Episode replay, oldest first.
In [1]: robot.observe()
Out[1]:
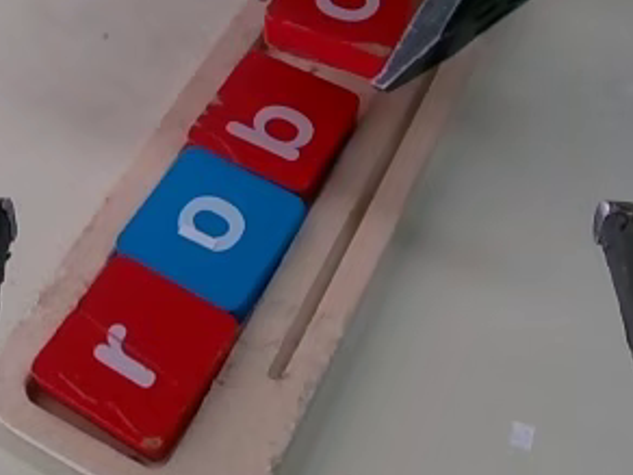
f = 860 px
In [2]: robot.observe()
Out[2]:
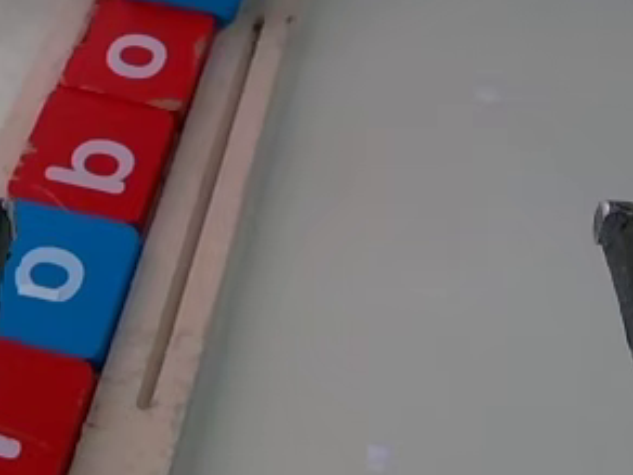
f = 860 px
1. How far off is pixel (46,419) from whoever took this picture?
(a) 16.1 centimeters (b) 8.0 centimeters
a
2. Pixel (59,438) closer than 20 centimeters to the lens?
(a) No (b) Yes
b
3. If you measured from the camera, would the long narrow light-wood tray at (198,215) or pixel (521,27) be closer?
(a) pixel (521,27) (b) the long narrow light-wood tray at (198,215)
b
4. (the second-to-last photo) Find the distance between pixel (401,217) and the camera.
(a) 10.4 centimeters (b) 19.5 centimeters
b
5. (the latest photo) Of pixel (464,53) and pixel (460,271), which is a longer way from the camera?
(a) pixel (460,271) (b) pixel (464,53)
b
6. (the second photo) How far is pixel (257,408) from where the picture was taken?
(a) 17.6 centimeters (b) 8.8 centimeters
a
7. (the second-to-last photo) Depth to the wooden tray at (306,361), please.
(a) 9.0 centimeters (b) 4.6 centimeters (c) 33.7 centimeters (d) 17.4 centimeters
d
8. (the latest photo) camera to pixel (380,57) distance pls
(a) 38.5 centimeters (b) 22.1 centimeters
b
